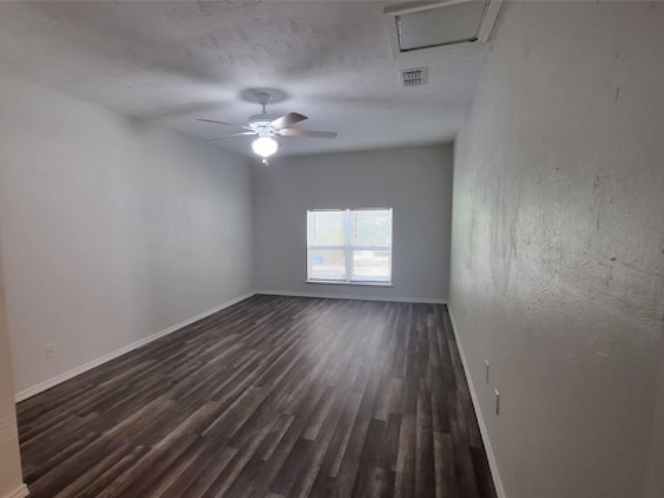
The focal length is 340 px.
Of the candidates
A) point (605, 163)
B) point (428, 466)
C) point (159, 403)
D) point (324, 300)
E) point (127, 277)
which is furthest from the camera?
point (324, 300)

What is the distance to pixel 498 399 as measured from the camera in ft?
6.12

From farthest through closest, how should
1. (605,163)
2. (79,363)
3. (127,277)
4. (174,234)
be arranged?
(174,234), (127,277), (79,363), (605,163)

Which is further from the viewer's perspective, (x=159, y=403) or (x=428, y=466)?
(x=159, y=403)

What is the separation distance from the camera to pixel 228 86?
281 centimetres

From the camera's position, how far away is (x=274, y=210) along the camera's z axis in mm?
6336

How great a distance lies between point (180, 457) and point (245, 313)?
3.22 meters

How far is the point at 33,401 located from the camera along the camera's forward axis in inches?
98.2

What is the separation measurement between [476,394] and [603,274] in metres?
2.02

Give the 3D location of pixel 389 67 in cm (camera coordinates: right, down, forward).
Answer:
(41, -135, 258)

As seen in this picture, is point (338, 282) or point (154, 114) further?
point (338, 282)

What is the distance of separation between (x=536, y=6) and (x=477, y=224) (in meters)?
1.58

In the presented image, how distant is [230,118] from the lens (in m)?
3.69

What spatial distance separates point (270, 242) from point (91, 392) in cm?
404

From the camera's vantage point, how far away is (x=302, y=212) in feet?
20.5

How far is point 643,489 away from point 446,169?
17.8 feet

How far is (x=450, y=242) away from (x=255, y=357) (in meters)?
3.66

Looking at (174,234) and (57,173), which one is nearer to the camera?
(57,173)

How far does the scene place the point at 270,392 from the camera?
9.03ft

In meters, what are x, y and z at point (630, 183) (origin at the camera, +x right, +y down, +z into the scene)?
(0.59, -0.13, 0.74)

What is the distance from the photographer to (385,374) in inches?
124

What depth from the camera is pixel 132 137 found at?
358 cm

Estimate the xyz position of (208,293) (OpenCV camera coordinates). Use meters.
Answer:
(-1.89, 0.68, 5.00)
